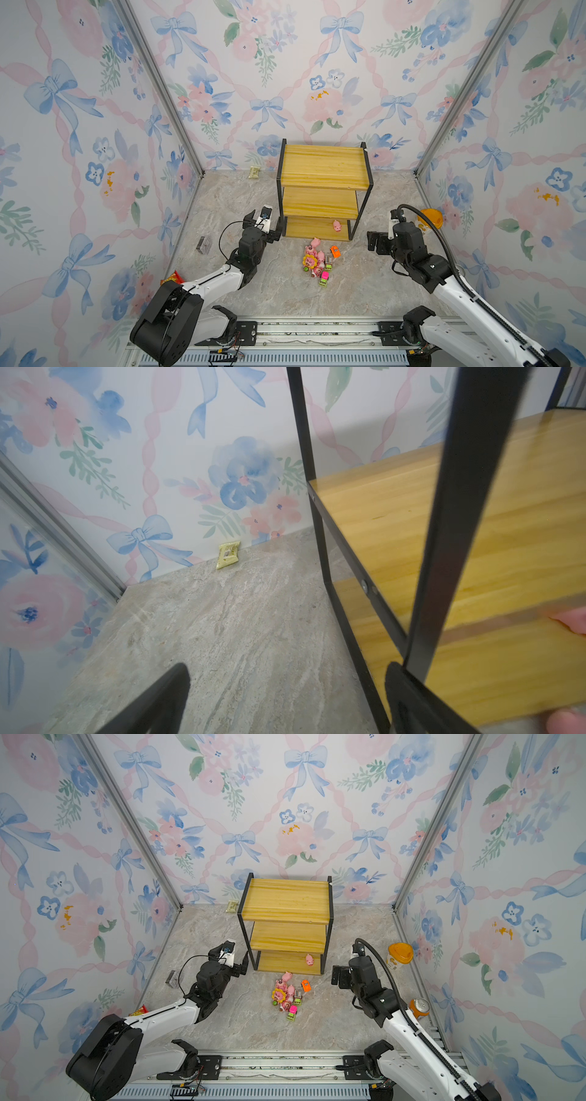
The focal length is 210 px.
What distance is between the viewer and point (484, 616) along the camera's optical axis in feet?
0.27

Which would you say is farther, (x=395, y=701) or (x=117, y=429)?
(x=117, y=429)

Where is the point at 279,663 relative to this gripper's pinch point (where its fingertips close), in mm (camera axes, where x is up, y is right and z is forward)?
(-84, -12, 180)

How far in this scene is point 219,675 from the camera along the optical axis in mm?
281

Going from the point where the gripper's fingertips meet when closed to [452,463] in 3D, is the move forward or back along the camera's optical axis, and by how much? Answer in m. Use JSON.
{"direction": "back", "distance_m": 0.055}

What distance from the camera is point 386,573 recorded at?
0.11 meters

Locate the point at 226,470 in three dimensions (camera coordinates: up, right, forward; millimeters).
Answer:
(170, -132, 439)

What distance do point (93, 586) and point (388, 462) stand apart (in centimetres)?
64.0

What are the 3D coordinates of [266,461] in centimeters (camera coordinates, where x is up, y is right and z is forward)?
(18.8, -4.8, 44.6)

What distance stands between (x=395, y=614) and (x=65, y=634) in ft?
1.93

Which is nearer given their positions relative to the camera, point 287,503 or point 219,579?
point 219,579

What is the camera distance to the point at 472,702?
0.19m

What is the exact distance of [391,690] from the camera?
0.294 feet

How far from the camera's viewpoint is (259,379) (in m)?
0.37

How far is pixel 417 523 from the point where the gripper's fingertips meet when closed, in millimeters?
120

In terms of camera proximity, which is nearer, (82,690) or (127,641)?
(82,690)

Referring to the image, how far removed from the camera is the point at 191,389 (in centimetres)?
36.3

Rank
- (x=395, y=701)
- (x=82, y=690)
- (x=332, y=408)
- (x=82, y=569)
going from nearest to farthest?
1. (x=395, y=701)
2. (x=82, y=690)
3. (x=332, y=408)
4. (x=82, y=569)

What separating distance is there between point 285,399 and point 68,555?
540 mm

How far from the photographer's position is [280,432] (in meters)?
0.42

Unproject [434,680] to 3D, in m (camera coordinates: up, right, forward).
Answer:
(-0.119, 0.150, 0.209)

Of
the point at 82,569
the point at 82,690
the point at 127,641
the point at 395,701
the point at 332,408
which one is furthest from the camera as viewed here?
the point at 82,569

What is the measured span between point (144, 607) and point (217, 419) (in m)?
0.38

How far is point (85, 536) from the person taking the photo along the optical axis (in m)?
0.45

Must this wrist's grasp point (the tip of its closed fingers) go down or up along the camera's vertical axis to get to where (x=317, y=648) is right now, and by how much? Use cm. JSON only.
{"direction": "down", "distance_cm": 6.6}

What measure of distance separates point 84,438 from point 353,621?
543 millimetres

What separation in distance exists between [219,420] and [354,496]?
0.34 meters
